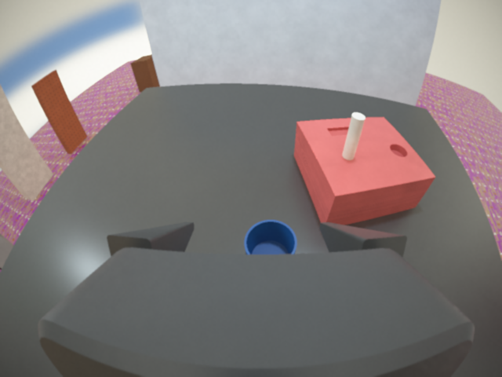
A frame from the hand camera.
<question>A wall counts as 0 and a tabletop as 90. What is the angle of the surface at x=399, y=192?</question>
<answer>around 0 degrees</answer>
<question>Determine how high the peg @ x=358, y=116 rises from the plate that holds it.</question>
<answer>around 2.7 inches</answer>
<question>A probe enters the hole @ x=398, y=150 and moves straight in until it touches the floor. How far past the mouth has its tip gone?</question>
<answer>around 0.5 inches</answer>
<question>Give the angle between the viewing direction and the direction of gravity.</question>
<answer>around 42 degrees</answer>
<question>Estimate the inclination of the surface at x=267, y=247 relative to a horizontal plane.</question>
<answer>around 0 degrees</answer>
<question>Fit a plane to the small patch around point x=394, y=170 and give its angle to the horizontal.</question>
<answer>around 0 degrees</answer>
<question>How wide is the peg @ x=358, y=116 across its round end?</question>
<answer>around 0.7 inches</answer>
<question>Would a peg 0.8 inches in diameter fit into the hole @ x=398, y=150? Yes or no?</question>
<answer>yes</answer>
